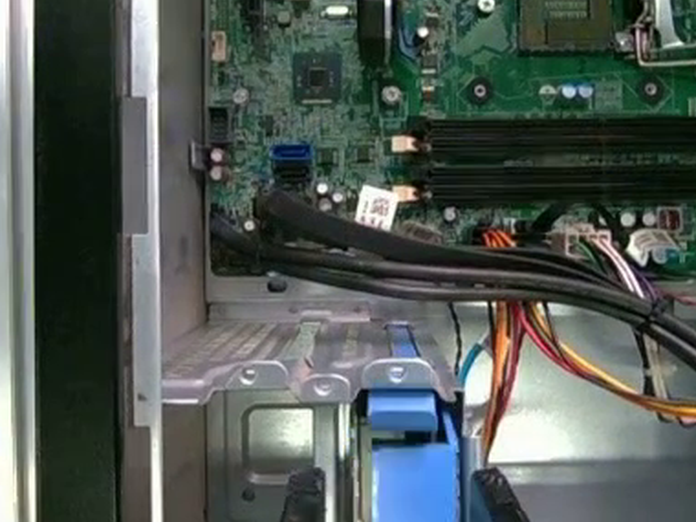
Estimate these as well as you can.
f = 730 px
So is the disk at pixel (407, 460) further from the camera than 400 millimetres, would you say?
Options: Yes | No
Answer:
No
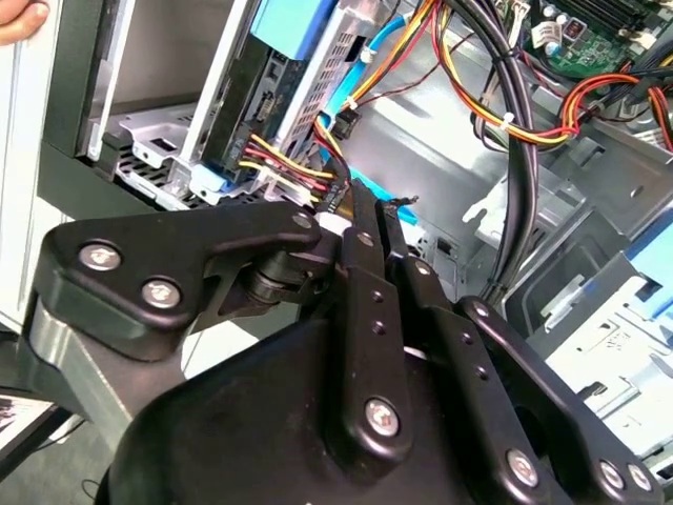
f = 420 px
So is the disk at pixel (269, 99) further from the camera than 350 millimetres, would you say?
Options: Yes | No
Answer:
No
